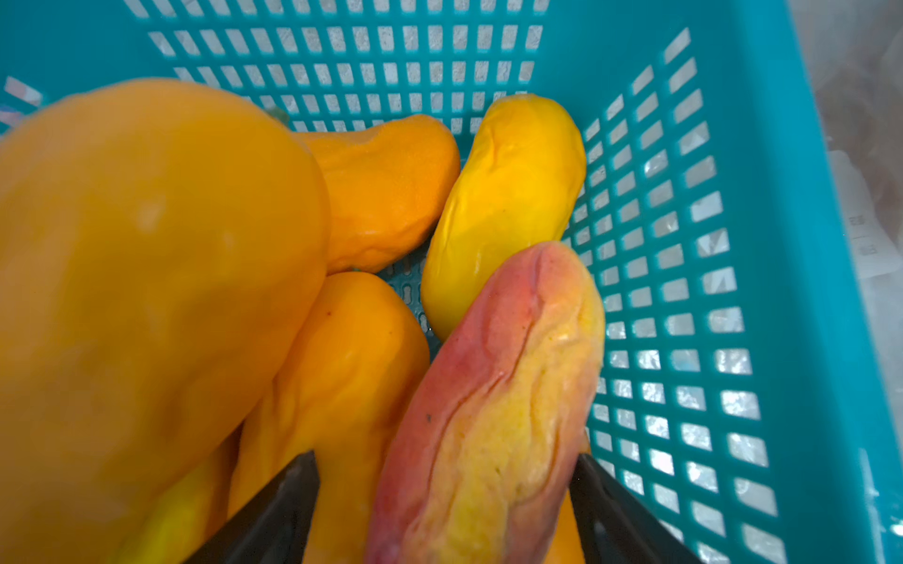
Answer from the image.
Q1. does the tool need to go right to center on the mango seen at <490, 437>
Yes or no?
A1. Yes

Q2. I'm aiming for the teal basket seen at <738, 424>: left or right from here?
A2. Right

